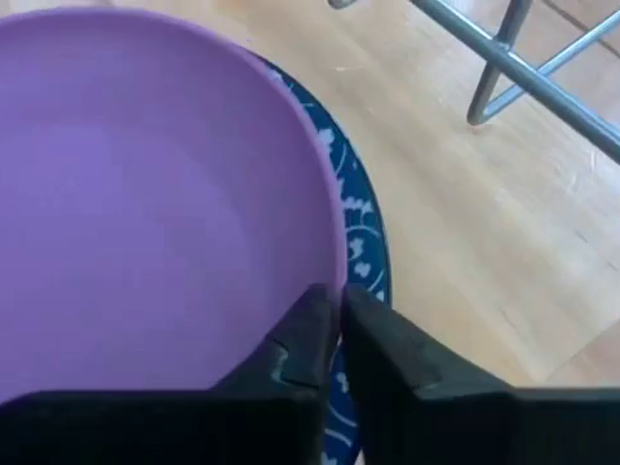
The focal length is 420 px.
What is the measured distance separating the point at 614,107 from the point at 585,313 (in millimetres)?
93

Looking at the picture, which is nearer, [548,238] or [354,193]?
[354,193]

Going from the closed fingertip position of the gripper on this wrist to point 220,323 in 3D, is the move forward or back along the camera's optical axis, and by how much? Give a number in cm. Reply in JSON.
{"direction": "forward", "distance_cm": 2.8}

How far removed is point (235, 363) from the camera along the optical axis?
13.1cm

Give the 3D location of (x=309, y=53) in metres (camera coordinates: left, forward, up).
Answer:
(0.000, 0.202, 0.086)

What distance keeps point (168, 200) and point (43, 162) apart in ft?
0.178

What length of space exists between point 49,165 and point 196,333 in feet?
0.295

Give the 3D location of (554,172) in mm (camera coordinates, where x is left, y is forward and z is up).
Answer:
(-98, 168, 24)

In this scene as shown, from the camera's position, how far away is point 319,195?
0.401ft

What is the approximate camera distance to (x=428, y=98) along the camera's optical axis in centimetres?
18.7

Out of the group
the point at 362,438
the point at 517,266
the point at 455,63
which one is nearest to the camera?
the point at 362,438

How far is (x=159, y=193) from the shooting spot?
156 millimetres

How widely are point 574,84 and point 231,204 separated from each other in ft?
0.517

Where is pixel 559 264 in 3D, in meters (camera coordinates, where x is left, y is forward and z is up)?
(-0.091, 0.154, -0.012)

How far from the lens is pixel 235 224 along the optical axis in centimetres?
14.6

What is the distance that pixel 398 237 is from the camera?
0.163m

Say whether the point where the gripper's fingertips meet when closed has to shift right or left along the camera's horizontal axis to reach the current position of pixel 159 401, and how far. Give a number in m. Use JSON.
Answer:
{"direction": "left", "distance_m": 0.022}

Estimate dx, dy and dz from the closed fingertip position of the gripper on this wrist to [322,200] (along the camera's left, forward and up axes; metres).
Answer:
(0.006, 0.012, 0.027)

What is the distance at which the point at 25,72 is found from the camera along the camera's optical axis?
0.159 m

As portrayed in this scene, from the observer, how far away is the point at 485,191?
0.167 meters

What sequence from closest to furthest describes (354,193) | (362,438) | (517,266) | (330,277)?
(362,438)
(330,277)
(354,193)
(517,266)

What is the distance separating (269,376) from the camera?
62 millimetres

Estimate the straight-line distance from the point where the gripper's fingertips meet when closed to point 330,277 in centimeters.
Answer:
0.8

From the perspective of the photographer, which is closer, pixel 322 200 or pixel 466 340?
pixel 322 200

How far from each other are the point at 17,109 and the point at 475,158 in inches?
7.25

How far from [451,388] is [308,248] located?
0.071m

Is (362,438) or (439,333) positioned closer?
(362,438)
